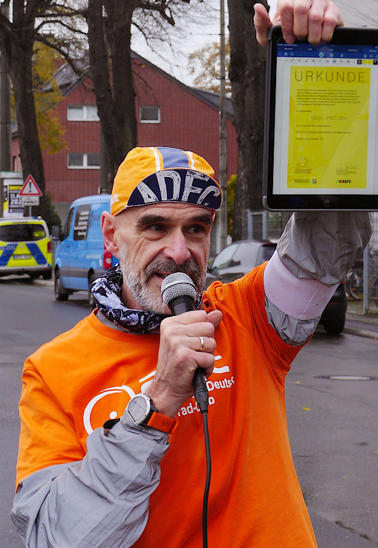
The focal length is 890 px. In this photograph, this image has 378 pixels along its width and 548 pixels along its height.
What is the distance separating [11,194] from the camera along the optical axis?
102 feet

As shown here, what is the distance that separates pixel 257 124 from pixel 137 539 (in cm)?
1718

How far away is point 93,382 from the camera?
6.24ft

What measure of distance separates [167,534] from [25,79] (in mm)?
30348

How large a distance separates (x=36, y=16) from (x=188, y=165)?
28.6 meters

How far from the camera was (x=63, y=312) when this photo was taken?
678 inches

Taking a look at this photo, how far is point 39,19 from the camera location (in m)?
30.6

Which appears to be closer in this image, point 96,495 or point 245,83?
point 96,495

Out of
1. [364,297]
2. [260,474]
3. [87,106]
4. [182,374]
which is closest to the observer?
[182,374]

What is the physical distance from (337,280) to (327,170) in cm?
28

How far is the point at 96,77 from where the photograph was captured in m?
23.5

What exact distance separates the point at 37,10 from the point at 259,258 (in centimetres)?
1739

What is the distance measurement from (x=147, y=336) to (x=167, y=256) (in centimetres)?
19

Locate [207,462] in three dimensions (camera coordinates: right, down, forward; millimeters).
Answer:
(37, 370, 1745)

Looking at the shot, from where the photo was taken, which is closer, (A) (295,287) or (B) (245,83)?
(A) (295,287)

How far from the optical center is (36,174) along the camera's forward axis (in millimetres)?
31728

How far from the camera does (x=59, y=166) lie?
57.2 metres

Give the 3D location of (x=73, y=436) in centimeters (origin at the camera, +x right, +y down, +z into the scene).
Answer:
(-24, 34, 187)

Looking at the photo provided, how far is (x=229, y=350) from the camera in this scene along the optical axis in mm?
2026

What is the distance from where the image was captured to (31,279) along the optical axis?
1130 inches

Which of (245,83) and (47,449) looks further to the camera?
(245,83)

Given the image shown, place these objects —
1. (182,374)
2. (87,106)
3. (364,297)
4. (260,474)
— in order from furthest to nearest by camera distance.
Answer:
(87,106)
(364,297)
(260,474)
(182,374)

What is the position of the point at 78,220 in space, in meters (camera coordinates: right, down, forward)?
(-2.38, -1.16, 19.22)
